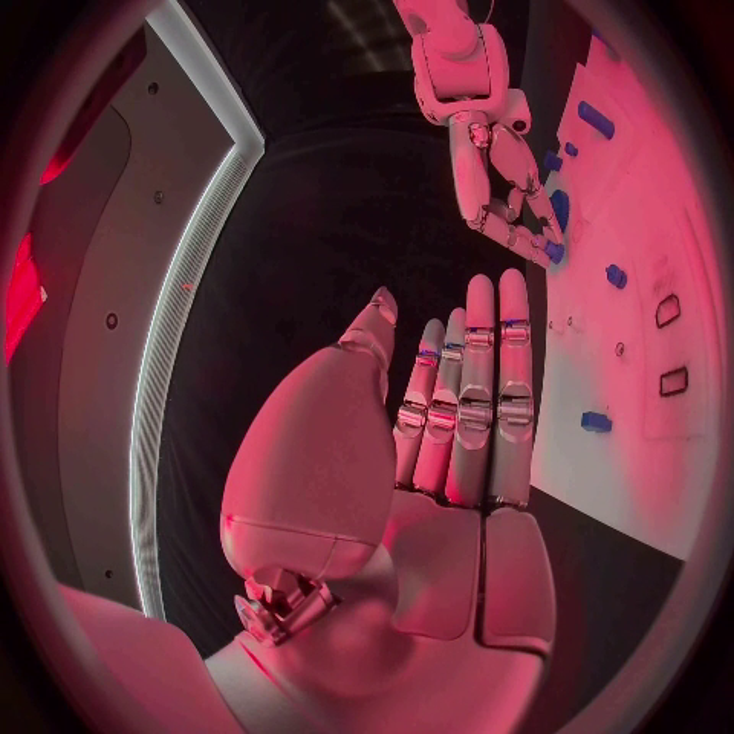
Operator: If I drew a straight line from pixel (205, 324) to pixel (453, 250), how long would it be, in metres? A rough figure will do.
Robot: It comes to 1.25 metres.
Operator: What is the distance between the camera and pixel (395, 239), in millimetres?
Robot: About 737 millimetres from the camera.
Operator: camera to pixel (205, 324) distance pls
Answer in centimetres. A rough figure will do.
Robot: It's roughly 93 centimetres from the lens.
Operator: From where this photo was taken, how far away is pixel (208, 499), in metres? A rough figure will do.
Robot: 0.78 metres, roughly.
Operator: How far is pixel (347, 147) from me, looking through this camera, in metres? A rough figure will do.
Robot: It's roughly 0.87 metres from the lens.
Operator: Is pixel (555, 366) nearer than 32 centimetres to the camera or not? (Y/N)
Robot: Y.
